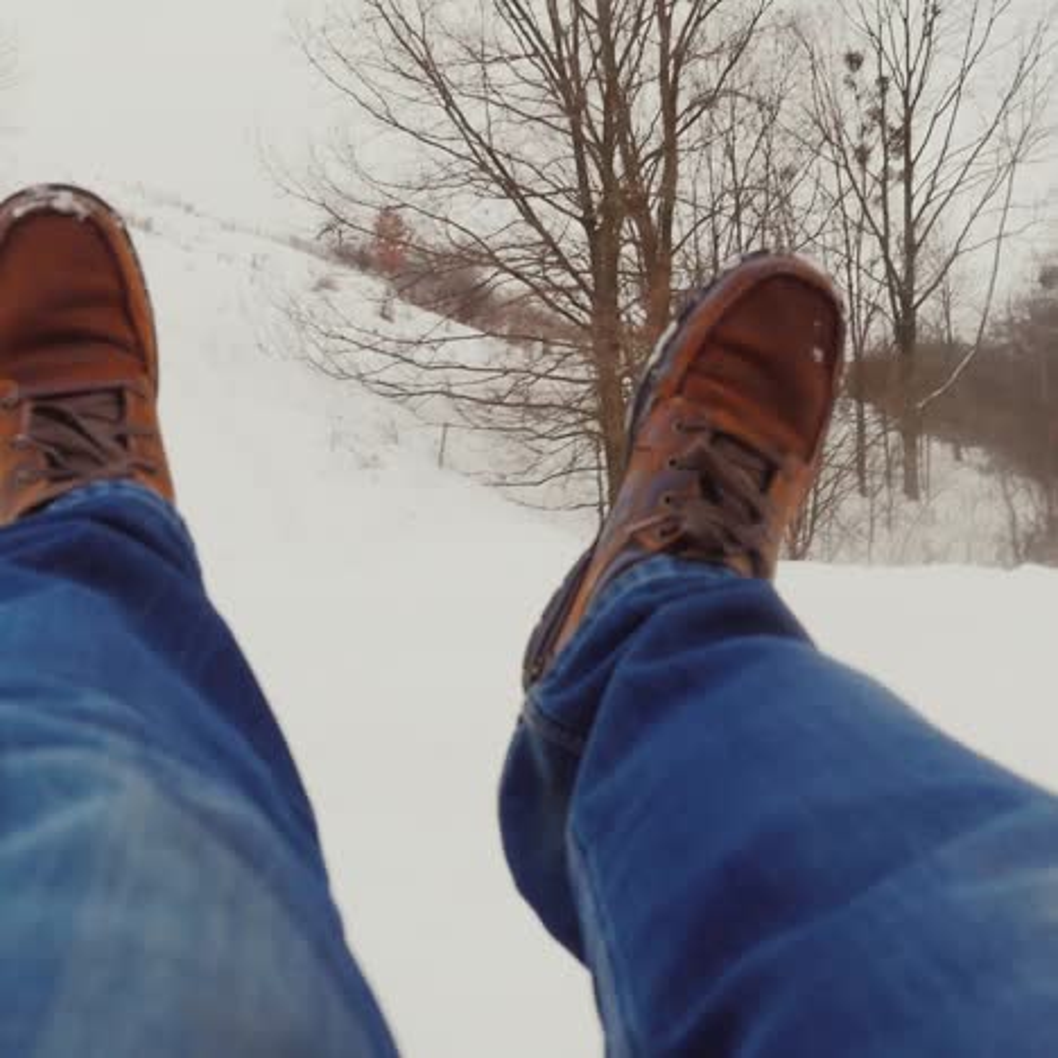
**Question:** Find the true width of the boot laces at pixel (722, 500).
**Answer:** Approximately 5.2 cm

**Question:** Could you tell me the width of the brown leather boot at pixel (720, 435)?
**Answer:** Approximately 10.8 cm

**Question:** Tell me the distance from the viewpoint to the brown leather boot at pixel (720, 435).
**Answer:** Approximately 67.2 cm

